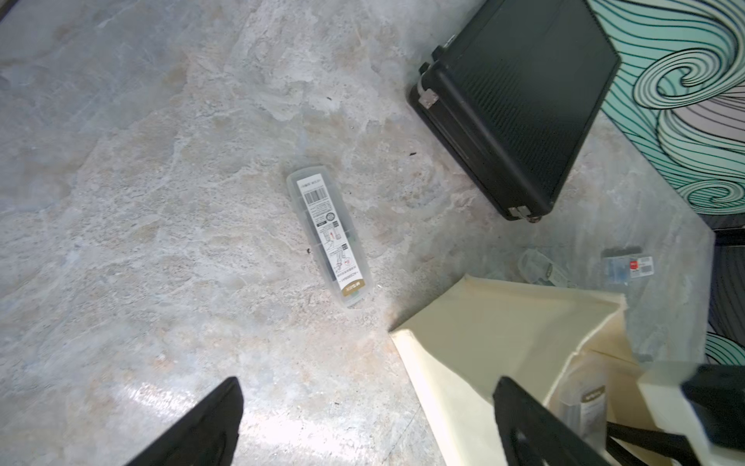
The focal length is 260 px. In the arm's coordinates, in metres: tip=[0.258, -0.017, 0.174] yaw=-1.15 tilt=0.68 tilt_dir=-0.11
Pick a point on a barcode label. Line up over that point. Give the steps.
Barcode label: pixel (316, 195)
Spot straight below the gripper: (301, 313)
Gap right in the picture ≈ 0.008 m
Gap up in the picture ≈ 0.105 m
Picture right, in the arm's axes = (cos(yaw), sin(yaw)) = (cos(-1.15), sin(-1.15)) = (0.408, -0.913)
Picture up, in the arm's axes = (-sin(yaw), cos(yaw)) = (0.913, 0.408)
Move = gap right · picture right + gap up · picture up = 0.008 · (0.408, -0.913) + 0.105 · (0.913, 0.408) = (0.099, 0.036) m
Goal = tip + move = (0.258, -0.017) + (0.099, 0.036) = (0.357, 0.019) m
Length of the move = √(0.099² + 0.036²) = 0.105 m
Lined up before the move (within 0.02 m)? 0.105 ≥ 0.02, so no
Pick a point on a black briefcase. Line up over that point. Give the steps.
Black briefcase: pixel (508, 94)
Spot straight below the gripper: (301, 313)
Gap right in the picture ≈ 0.215 m
Gap up in the picture ≈ 0.221 m
Picture right, in the arm's axes = (cos(yaw), sin(yaw)) = (cos(-1.15), sin(-1.15)) = (0.408, -0.913)
Picture up, in the arm's axes = (-sin(yaw), cos(yaw)) = (0.913, 0.408)
Move = gap right · picture right + gap up · picture up = 0.215 · (0.408, -0.913) + 0.221 · (0.913, 0.408) = (0.289, -0.106) m
Goal = tip + move = (0.258, -0.017) + (0.289, -0.106) = (0.547, -0.123) m
Length of the move = √(0.289² + (-0.106)²) = 0.308 m
Lined up before the move (within 0.02 m)? 0.308 ≥ 0.02, so no
